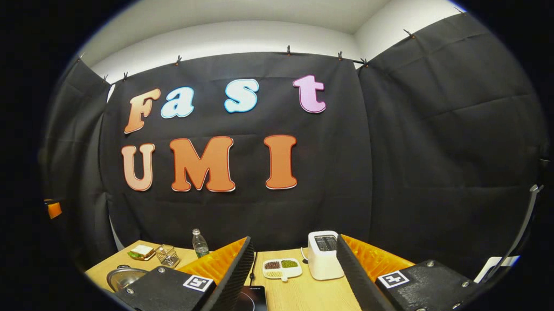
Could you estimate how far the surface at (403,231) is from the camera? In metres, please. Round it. Approximately 0.69 m
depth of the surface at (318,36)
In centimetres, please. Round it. Approximately 126 cm
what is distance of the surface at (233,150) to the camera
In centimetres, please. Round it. Approximately 91 cm
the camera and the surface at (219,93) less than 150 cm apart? Yep
